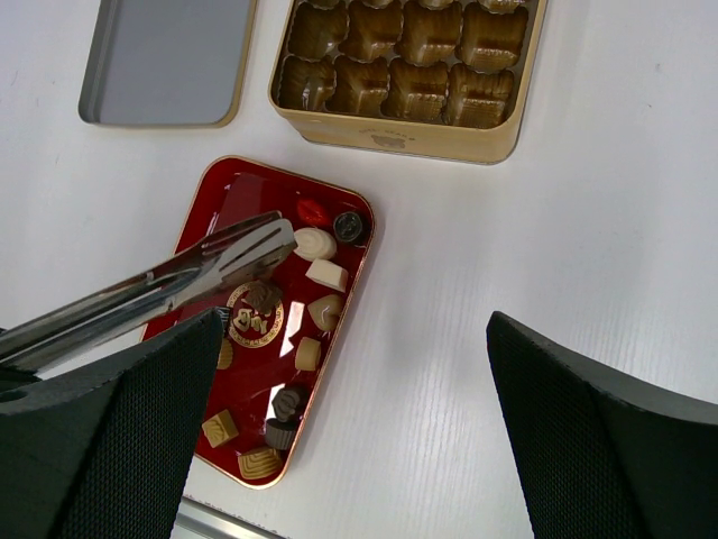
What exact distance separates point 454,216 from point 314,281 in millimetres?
121

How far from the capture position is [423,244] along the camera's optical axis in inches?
13.13

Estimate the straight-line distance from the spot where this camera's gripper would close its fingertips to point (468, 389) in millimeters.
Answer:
192

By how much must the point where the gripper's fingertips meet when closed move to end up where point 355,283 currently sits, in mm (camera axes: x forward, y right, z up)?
(177, -1, 7)

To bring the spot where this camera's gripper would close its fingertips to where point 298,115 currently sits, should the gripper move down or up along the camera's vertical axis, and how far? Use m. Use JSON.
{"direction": "up", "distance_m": 0.130}

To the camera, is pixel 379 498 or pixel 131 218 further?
pixel 131 218

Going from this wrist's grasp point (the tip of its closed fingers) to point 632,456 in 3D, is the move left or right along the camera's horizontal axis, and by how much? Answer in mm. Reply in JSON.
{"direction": "right", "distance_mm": 47}

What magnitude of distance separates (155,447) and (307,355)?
22.6 cm

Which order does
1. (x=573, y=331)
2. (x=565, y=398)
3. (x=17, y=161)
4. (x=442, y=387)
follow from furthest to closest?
(x=17, y=161), (x=442, y=387), (x=573, y=331), (x=565, y=398)

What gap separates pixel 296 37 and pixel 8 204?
1.250 ft

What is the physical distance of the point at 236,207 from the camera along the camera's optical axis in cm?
38.6

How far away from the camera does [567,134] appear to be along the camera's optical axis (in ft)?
1.03

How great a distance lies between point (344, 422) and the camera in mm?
335

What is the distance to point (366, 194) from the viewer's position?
35.3cm

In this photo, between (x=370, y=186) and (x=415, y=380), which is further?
(x=370, y=186)

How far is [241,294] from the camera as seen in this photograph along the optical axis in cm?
37.1

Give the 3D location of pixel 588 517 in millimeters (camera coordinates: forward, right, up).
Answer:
(84, 44, -48)

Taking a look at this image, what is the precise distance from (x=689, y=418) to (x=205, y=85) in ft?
1.46

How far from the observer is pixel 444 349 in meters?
0.32

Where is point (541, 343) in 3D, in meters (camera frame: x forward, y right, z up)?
(0.113, 0.046, -0.019)

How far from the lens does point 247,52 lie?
40.4 centimetres

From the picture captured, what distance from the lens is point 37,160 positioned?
1.550 ft

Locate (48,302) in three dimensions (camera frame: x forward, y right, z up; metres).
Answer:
(0.442, -0.317, -0.034)

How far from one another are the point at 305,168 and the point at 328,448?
8.91 inches

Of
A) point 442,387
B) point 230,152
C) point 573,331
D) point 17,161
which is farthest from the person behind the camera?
point 17,161

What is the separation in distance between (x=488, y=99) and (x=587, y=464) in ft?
0.96

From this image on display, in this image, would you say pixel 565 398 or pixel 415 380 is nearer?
pixel 565 398
